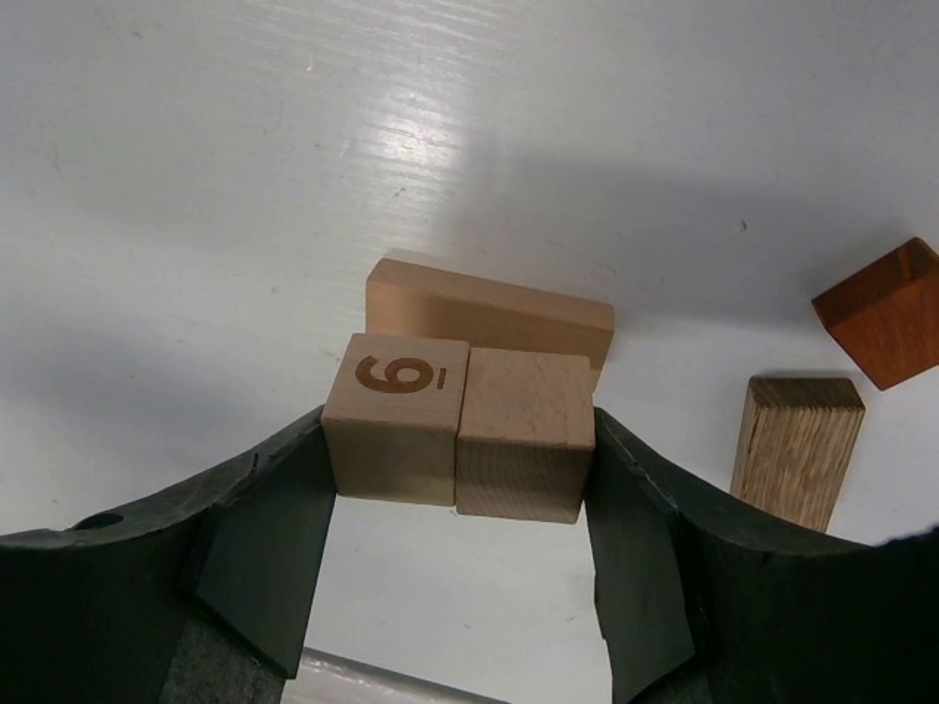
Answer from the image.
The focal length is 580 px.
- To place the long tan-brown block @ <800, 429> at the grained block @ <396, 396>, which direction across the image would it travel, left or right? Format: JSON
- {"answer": "left"}
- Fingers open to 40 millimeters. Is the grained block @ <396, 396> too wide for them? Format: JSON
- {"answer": false}
